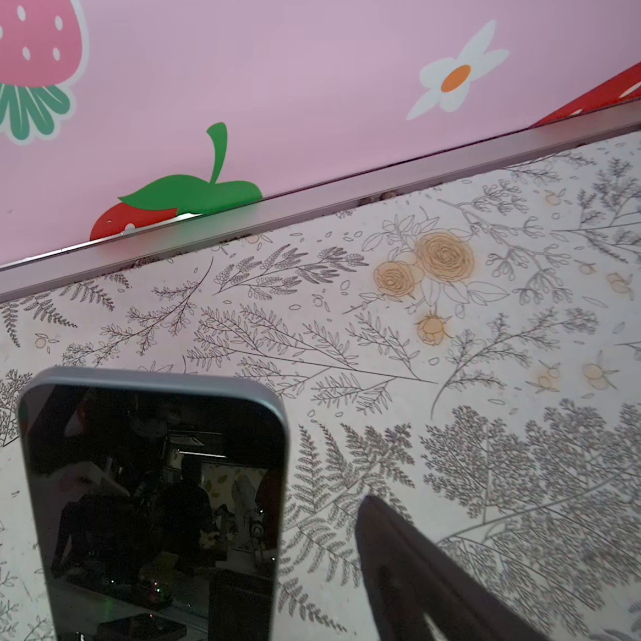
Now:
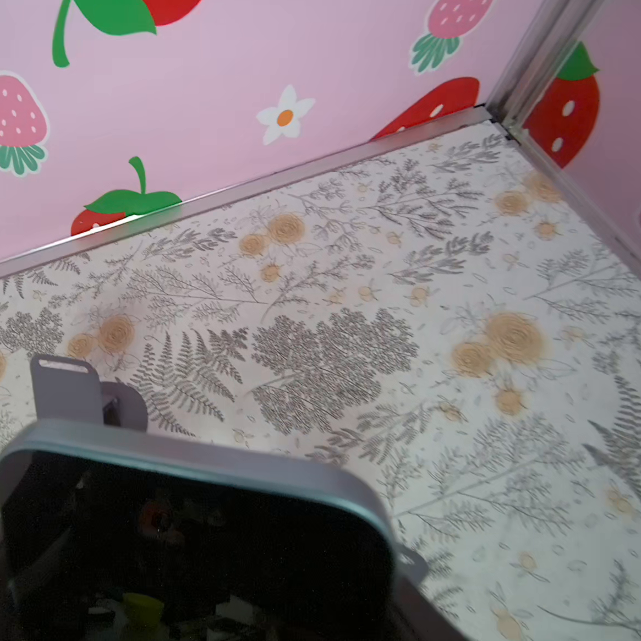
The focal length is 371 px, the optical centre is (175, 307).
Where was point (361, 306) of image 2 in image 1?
[591, 397]
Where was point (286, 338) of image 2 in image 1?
[478, 448]
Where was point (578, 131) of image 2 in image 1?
out of view
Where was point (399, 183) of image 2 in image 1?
[609, 195]
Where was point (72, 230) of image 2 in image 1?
[93, 233]
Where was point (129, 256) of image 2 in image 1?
[193, 284]
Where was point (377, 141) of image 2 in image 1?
[542, 128]
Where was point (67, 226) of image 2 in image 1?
[88, 227]
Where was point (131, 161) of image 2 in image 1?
[212, 130]
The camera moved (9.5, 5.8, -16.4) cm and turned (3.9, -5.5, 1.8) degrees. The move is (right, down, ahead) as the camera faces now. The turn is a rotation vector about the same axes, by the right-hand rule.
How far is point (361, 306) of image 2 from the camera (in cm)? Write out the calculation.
In image 1: (591, 397)
Lens distortion: small
Corrected for the turn = (591, 397) rotated by (-3.9, 5.5, -1.8) degrees = (695, 422)
Shift in x = 695 − 361 = 334 px
Pixels from centre = 695 − 175 = 520 px
Depth = (focal length × move right − pixels from centre × move ahead) / shift = (371 × 9.5 − 520 × (-16.4)) / 334 = (3524.5 − (-8528)) / 334 = 12052.5 / 334 = 36.1 cm
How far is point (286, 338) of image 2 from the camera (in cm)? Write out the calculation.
In image 1: (478, 448)
Lens distortion: small, but non-square pixels can throw off triangulation
Depth ≈ 35.9 cm
